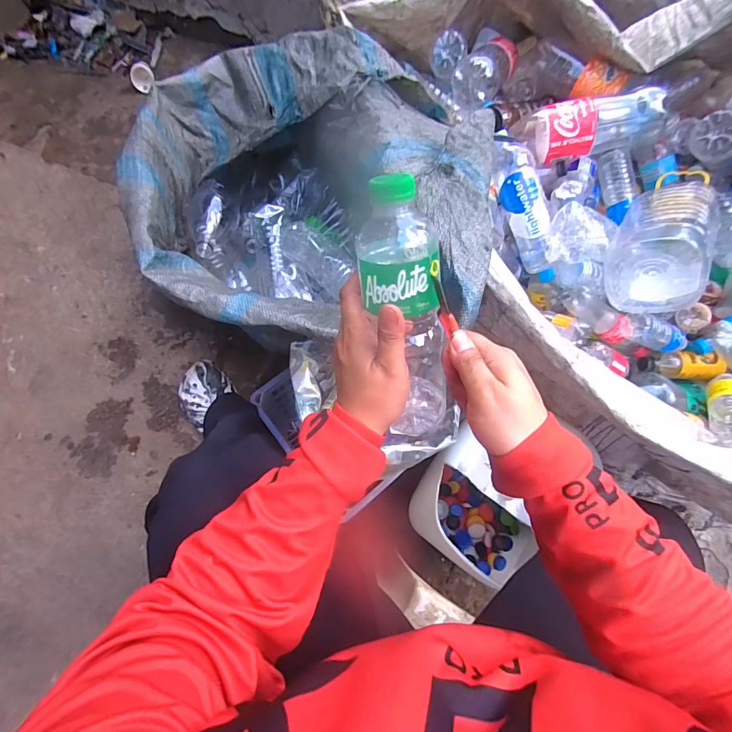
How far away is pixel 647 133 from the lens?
0.77m

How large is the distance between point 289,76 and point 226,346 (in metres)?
0.53

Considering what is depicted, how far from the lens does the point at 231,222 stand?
84.1cm

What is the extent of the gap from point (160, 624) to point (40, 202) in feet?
3.77

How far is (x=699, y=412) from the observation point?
28.84 inches

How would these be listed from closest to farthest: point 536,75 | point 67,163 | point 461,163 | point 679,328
point 461,163, point 679,328, point 536,75, point 67,163

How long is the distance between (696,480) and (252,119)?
94.0 cm

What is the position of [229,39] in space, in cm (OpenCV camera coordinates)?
(-48.8, -117.0, 141.1)

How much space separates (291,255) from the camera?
764 millimetres

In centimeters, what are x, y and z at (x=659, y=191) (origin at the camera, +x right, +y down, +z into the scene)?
(55.8, -33.2, 74.8)

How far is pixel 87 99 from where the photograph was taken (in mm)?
1385

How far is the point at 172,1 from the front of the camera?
52.56 inches

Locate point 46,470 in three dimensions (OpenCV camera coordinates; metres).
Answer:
(-0.608, 0.199, 0.750)

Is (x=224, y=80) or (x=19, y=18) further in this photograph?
(x=19, y=18)

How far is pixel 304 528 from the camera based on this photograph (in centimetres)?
28.8

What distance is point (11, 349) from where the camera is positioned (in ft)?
2.77

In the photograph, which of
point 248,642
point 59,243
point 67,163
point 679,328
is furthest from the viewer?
point 67,163

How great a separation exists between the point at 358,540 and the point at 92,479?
1.866 feet

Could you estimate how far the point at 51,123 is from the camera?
4.459 ft

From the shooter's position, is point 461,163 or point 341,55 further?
point 341,55

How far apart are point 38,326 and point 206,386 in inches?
17.57

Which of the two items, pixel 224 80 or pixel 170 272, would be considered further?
pixel 224 80

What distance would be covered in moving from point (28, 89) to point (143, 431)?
1.50 m
